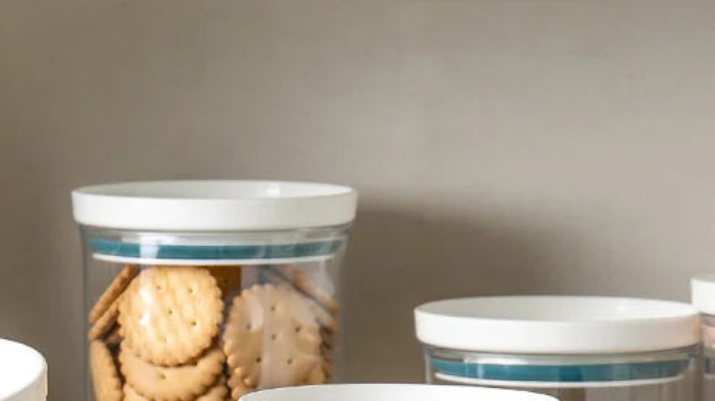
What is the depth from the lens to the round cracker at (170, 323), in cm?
105.8
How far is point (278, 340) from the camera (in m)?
1.059
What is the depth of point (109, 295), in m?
1.077
